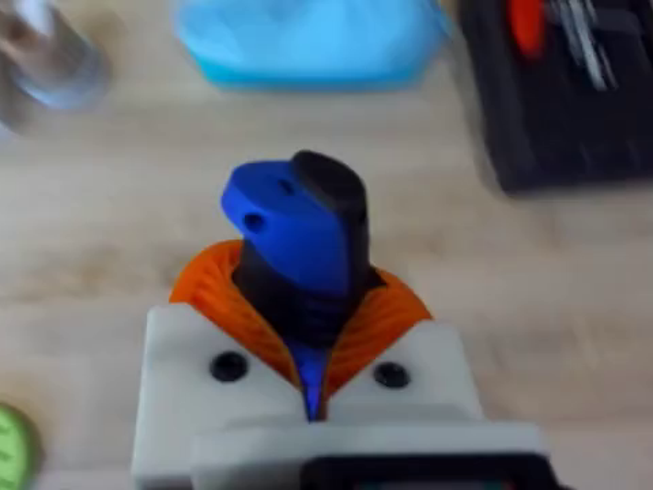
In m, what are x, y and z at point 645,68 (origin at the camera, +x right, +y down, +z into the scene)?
(0.272, -0.151, 0.434)

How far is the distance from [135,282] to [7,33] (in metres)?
0.240

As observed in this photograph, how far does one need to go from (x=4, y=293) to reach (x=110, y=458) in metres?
0.173

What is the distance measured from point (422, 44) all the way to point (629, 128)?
0.187 metres

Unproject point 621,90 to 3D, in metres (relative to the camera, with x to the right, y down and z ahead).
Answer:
(0.248, -0.131, 0.429)

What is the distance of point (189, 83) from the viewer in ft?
1.580

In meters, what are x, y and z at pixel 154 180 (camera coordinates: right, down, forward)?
(-0.161, -0.061, 0.458)

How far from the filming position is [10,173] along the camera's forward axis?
1.490 ft

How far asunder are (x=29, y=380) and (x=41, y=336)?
0.037m

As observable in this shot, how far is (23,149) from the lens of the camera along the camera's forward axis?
0.460 meters

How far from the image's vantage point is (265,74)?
18.01 inches

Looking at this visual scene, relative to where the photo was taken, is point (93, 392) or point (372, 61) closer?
point (93, 392)

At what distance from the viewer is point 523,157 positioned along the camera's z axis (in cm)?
41.7

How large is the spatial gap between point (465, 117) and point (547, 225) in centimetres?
12.7

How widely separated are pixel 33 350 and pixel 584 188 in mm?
509

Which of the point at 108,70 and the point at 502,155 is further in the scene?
the point at 108,70

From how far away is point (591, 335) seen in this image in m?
0.438

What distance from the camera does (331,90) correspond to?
0.486 meters

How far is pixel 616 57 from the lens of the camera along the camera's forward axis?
43.5 centimetres

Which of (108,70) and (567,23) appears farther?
(108,70)

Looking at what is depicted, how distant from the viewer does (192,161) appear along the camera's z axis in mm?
464
